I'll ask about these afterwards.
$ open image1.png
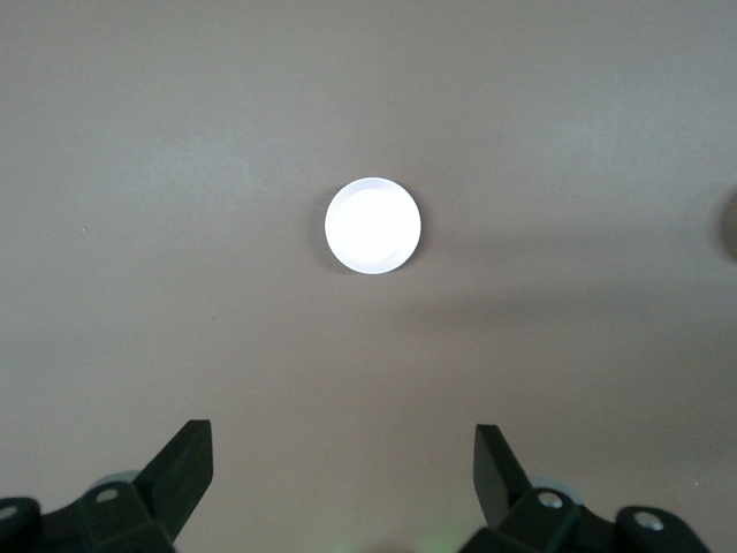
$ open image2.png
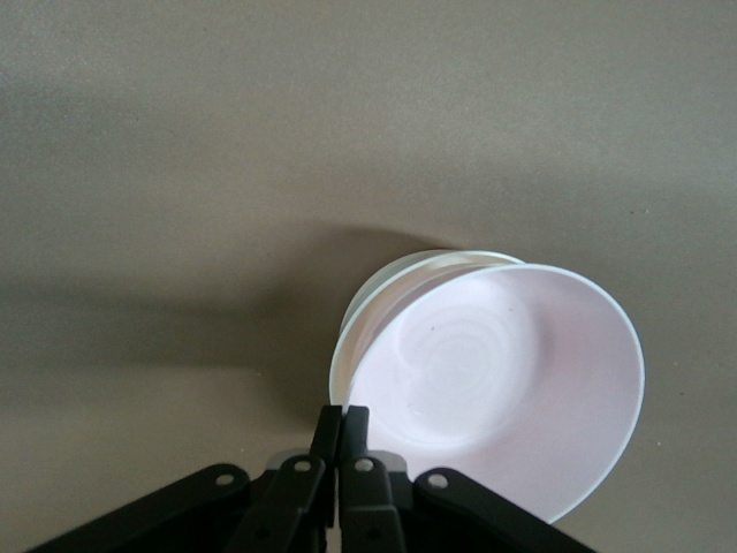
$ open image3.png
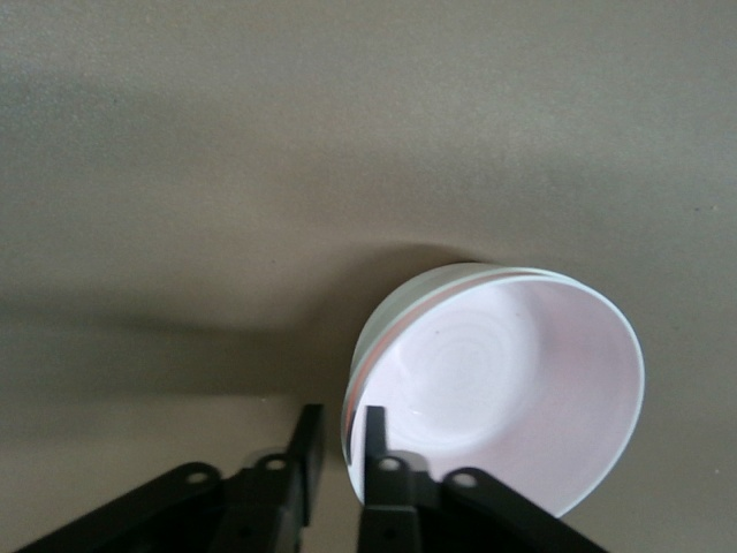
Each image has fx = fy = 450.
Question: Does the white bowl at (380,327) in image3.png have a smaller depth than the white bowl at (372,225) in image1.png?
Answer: Yes

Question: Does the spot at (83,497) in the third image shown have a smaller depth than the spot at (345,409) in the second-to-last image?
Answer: No

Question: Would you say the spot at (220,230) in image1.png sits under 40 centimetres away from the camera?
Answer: No

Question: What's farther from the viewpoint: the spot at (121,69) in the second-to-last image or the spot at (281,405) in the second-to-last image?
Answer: The spot at (281,405) in the second-to-last image

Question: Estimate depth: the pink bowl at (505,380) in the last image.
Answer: 20.3 centimetres

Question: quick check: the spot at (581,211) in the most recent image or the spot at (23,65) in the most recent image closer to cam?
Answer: The spot at (23,65) in the most recent image

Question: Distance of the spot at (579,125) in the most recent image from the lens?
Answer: 18.5 centimetres

